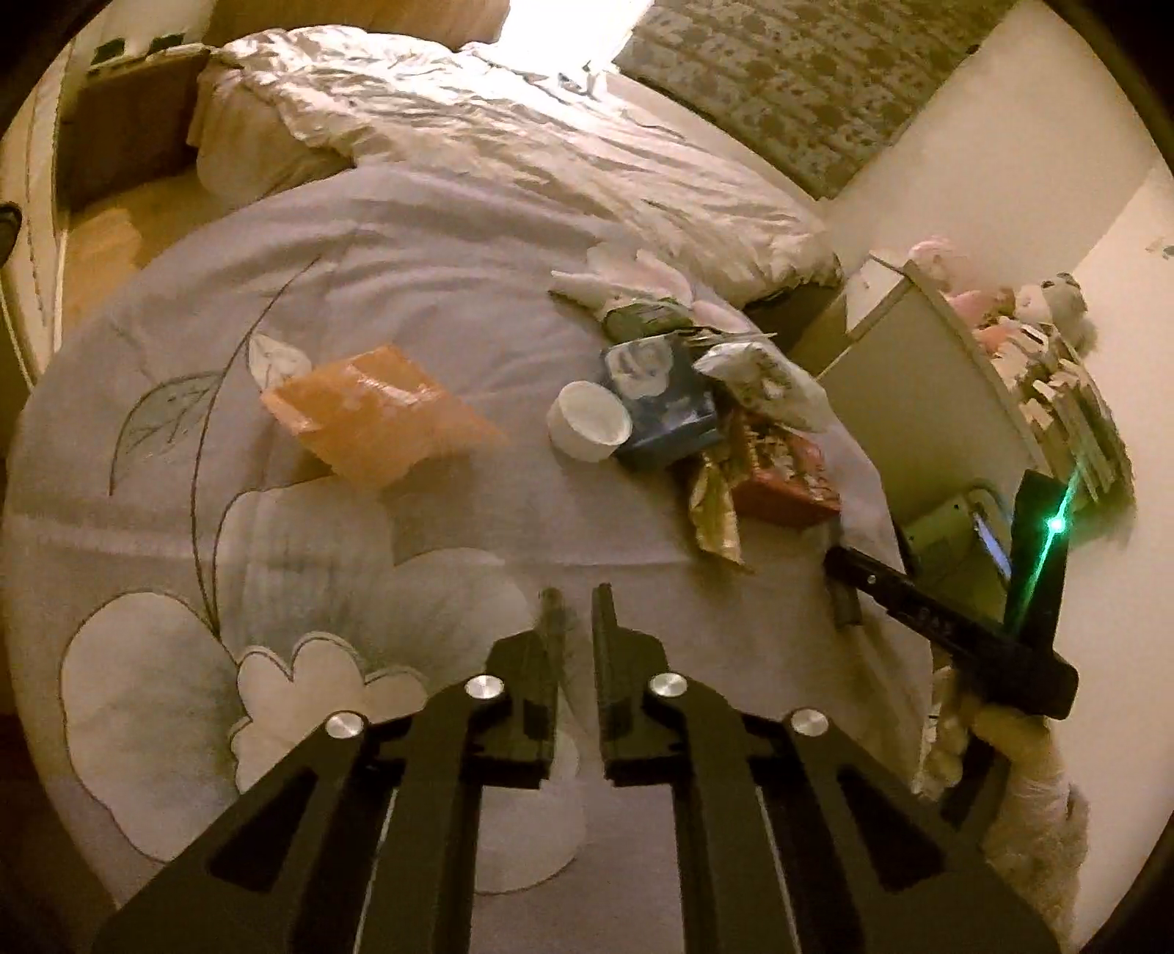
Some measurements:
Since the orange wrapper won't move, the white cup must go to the left in the image to meet it.
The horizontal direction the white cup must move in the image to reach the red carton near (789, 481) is right.
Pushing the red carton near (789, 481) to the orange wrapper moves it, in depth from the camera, closer
